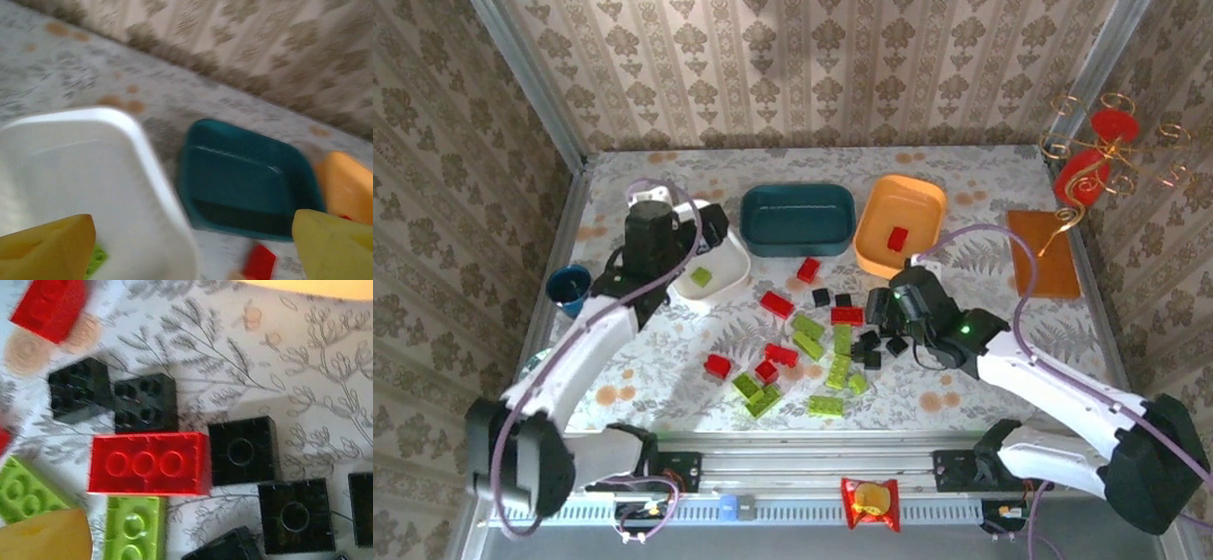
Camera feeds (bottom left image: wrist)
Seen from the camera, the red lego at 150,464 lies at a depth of 215 mm.
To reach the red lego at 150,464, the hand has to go left.
